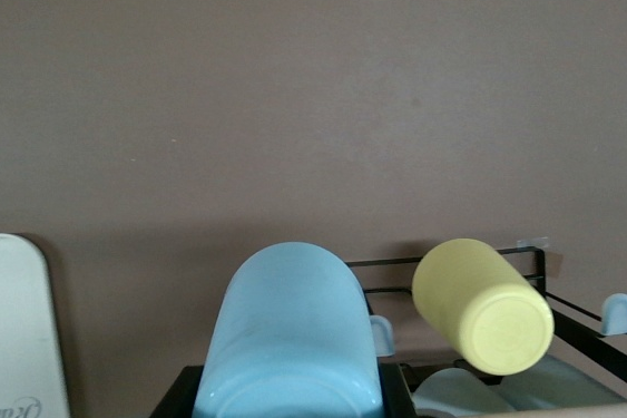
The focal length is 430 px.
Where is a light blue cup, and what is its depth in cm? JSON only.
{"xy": [290, 404], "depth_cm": 11.7}
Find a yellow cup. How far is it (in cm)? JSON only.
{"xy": [476, 299], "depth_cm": 24.7}
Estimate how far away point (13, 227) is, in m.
0.385
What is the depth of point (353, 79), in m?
0.384
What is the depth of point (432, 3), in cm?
37.9
